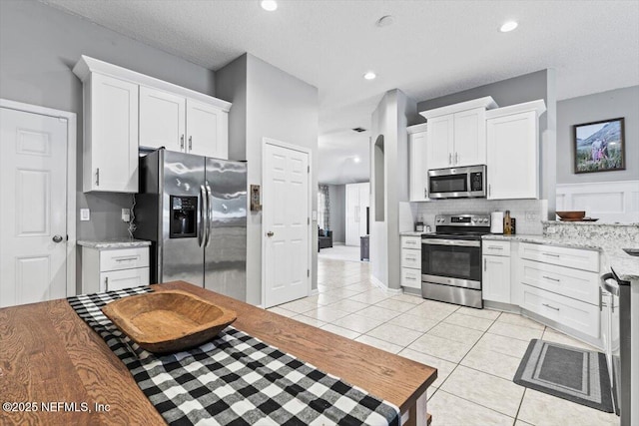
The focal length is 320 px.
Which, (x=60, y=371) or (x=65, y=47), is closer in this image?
(x=60, y=371)

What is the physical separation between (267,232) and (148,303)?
109 inches

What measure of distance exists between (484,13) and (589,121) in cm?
317

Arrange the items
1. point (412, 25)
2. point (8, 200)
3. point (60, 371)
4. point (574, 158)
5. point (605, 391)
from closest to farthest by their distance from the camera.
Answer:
point (60, 371), point (605, 391), point (8, 200), point (412, 25), point (574, 158)

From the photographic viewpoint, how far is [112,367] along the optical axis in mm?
725

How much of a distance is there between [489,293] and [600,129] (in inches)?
125

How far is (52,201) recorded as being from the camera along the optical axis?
2.88 m

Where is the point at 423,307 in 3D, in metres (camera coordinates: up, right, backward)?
(-1.19, 1.31, -3.99)

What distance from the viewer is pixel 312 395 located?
2.00 ft

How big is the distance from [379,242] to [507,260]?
74.2 inches

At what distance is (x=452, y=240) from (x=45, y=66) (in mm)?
4690

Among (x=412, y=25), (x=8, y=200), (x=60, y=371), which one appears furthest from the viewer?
(x=412, y=25)

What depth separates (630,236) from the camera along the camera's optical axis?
3.08m

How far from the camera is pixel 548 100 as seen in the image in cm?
397

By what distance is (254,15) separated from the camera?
301 centimetres

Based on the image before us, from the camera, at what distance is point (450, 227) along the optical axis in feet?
15.2

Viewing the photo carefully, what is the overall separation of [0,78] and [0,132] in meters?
0.46

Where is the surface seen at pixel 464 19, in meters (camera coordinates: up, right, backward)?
(1.87, 1.40, -3.06)

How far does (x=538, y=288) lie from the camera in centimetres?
337

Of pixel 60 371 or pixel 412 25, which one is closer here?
pixel 60 371

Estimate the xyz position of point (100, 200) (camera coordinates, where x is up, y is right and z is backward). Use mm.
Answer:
(129, -2186, -3166)

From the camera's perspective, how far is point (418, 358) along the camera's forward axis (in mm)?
2562

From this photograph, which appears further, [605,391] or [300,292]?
[300,292]
